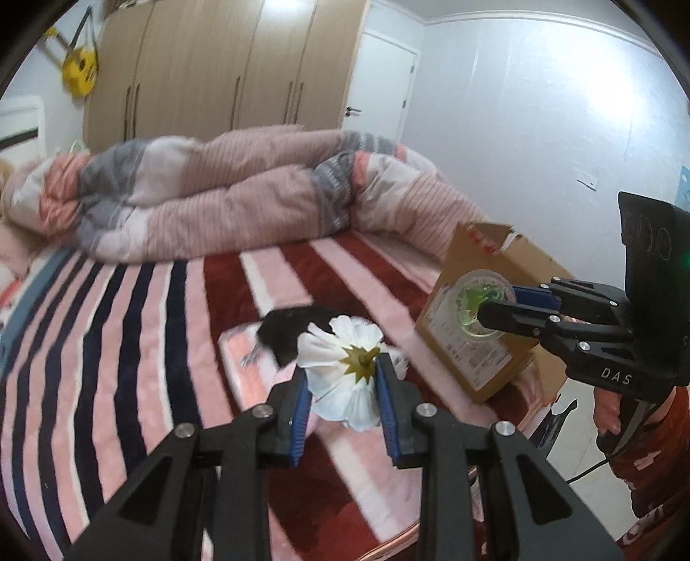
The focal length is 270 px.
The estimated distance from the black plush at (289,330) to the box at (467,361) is 0.223 metres.
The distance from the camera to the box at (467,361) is 0.305 metres.
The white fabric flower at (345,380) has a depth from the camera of 0.102 metres.
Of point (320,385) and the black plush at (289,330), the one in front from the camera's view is point (320,385).
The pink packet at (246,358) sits 0.277 metres from the camera.
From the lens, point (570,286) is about 0.154 metres away.
